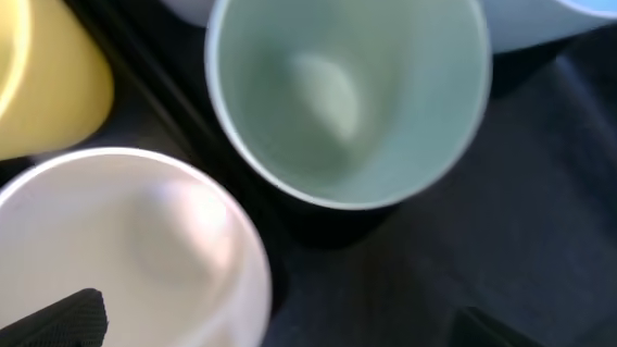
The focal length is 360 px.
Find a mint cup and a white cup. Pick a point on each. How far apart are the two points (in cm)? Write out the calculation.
Mint cup: pixel (349, 74), depth: about 16.3 cm
White cup: pixel (180, 260), depth: about 16.8 cm
Gap in the image plane: about 11.7 cm
Depth gap = 16.8 - 16.3 = 0.5 cm
Total distance = sqrt(gap in the image plane^2 + depth gap^2) = sqrt(11.7^2 + 0.5^2) = 11.7 cm
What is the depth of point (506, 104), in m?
0.179
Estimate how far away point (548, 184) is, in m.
0.183
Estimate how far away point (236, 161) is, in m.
0.171
